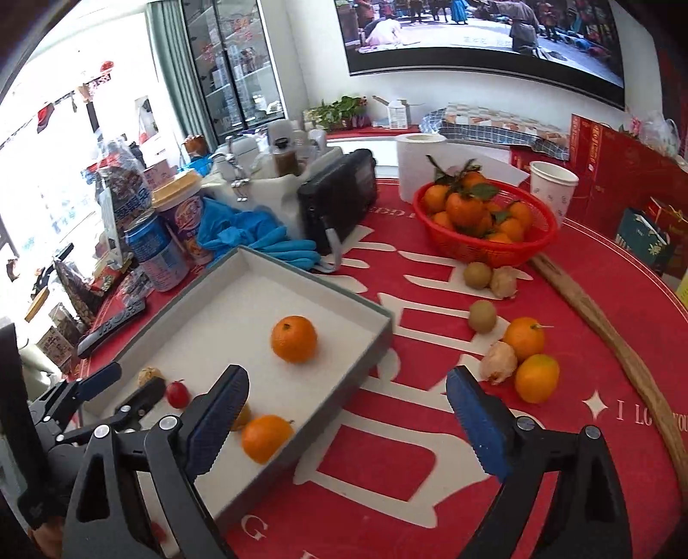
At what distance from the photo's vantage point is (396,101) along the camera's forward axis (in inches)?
51.44

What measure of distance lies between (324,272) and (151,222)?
242mm

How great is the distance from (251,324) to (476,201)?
0.253 m

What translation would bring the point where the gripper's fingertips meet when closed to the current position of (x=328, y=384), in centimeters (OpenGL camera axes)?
(-1.5, -3.1, -6.1)

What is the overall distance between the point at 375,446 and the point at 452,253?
19.7 centimetres

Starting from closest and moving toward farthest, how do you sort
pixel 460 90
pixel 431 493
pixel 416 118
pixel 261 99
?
pixel 431 493, pixel 460 90, pixel 416 118, pixel 261 99

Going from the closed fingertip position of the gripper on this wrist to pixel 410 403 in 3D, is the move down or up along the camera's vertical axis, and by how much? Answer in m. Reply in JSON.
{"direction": "down", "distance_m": 0.040}

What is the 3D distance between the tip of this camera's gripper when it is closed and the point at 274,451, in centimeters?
7.1

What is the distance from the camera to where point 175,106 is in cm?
151.6

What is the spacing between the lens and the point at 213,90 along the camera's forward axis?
1633mm

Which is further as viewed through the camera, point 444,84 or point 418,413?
point 444,84

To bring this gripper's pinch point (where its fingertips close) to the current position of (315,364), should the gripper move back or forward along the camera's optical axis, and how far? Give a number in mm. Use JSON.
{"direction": "forward", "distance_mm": 75}

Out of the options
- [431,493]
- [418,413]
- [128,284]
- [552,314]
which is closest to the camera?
[431,493]

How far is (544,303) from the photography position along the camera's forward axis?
0.674 ft

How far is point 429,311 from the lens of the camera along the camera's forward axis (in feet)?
0.745

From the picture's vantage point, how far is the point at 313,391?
0.188 m

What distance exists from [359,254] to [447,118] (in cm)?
131.1

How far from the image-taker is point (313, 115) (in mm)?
1629

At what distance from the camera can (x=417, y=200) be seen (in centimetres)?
27.6

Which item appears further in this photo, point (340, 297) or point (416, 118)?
point (416, 118)

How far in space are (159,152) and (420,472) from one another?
3.412 m

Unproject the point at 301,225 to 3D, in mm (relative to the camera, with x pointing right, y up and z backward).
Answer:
(-52, 79, -298)

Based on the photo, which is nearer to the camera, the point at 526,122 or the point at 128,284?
the point at 128,284

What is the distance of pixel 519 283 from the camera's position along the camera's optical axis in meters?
0.229

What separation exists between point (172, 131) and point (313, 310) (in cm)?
261.0

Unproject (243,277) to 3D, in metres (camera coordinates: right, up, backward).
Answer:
(-0.124, 0.020, -0.300)

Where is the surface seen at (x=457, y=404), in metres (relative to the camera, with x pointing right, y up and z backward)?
(0.044, -0.044, -0.093)
